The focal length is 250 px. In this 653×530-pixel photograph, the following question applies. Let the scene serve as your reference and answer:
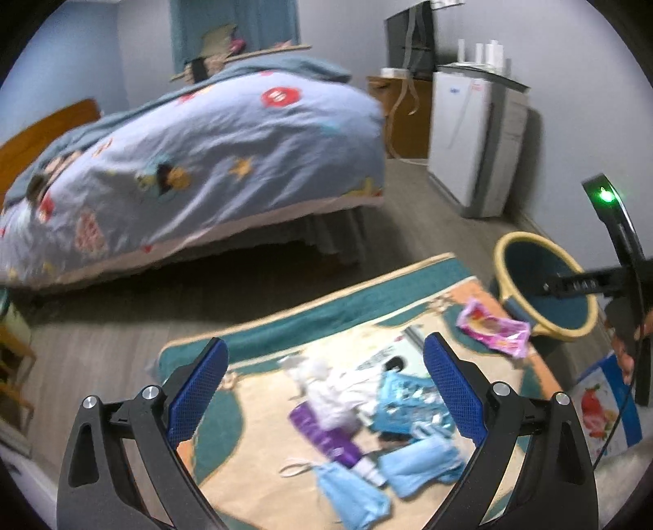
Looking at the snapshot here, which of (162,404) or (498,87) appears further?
(498,87)

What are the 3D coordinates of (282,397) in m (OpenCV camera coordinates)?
(-0.054, 0.155, 0.273)

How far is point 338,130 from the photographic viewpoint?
1.287ft

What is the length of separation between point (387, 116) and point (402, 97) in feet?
0.519

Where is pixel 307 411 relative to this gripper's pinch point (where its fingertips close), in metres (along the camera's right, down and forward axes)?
(-0.021, 0.116, 0.105)

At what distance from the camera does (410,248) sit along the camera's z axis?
0.787m

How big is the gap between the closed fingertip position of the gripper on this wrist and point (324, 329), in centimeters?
21.1

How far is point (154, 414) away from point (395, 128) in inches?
58.56

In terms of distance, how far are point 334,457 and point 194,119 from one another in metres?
0.620

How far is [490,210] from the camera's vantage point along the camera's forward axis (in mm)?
876

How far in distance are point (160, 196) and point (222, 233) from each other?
180 millimetres

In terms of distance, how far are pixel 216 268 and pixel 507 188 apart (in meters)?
1.161

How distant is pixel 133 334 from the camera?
23.33 inches

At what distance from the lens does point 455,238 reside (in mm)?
813

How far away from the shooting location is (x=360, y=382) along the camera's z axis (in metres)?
0.249

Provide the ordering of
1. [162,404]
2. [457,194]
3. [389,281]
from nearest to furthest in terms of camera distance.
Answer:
1. [162,404]
2. [389,281]
3. [457,194]

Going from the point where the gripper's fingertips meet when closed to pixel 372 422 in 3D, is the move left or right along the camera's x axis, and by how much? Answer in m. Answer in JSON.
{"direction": "right", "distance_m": 0.049}

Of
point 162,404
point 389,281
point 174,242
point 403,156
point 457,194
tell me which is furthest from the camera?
point 403,156

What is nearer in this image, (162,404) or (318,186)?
(162,404)

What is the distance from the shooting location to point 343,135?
1.296ft

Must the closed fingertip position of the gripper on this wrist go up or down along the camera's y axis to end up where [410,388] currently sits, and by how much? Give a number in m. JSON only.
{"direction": "down", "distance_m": 0.096}

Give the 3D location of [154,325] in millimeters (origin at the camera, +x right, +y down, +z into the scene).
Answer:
(-522, 171, 618)

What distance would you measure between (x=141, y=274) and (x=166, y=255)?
16.56 inches

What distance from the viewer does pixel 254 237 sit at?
572 millimetres

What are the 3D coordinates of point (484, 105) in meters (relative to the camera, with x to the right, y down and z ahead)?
(0.520, -0.543, 0.574)

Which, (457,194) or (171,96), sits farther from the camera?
(457,194)

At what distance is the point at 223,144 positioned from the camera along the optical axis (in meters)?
0.421
